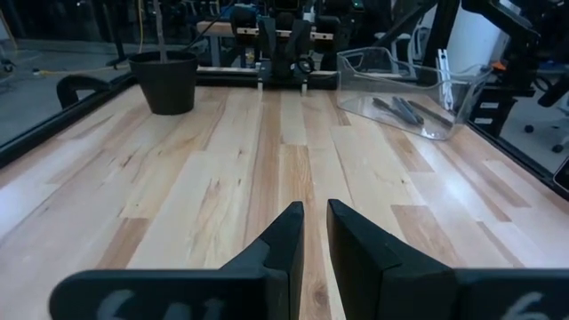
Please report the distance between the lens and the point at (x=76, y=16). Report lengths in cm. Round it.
445cm
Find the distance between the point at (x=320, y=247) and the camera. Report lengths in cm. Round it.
28cm
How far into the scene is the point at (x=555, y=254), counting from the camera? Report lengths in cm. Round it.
28cm
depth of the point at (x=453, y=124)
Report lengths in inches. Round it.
19in
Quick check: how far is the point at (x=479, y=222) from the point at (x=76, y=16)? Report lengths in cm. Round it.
590cm
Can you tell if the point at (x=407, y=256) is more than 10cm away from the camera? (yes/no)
no
